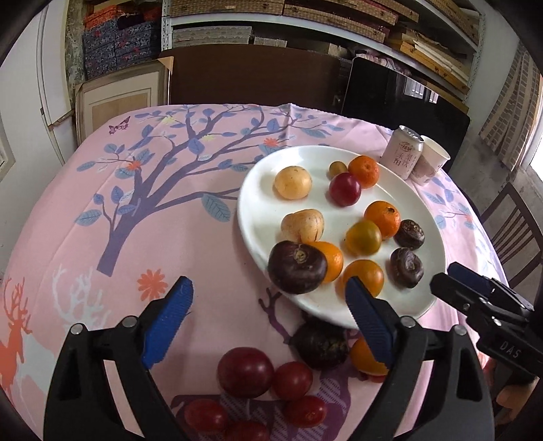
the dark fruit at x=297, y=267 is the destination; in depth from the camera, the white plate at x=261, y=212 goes closer
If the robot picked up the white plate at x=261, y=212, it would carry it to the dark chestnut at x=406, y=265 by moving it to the right in the frame.
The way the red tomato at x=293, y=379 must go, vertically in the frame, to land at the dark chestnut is up.
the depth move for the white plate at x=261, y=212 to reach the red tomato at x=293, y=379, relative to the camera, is closer
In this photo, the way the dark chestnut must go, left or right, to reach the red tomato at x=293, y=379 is left.
